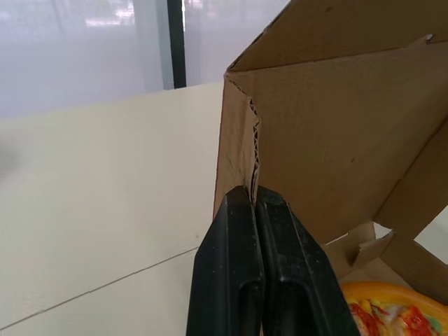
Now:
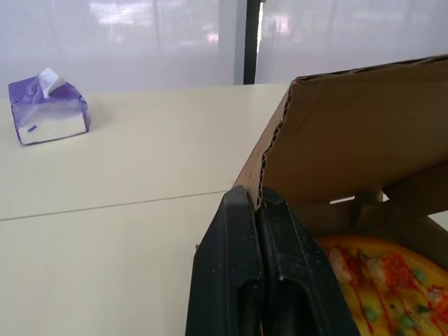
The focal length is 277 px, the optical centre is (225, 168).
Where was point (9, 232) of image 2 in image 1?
out of view
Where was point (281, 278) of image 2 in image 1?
on the gripper
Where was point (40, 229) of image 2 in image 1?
out of view
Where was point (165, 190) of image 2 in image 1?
[122, 264]
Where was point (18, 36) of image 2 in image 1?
out of view
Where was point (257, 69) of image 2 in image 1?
[186, 62]
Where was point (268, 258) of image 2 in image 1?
on the gripper
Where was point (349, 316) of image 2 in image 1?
on the gripper
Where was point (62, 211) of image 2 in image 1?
out of view
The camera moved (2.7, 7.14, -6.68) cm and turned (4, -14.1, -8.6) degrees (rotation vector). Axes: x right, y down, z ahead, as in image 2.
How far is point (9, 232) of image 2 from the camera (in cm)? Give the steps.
Match in image 1: out of view, so can't triangulate
Estimated depth ≈ 27.6 cm
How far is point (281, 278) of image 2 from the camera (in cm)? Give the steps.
Match in image 1: it moves with the camera, so can't triangulate
Estimated depth ≈ 5.8 cm
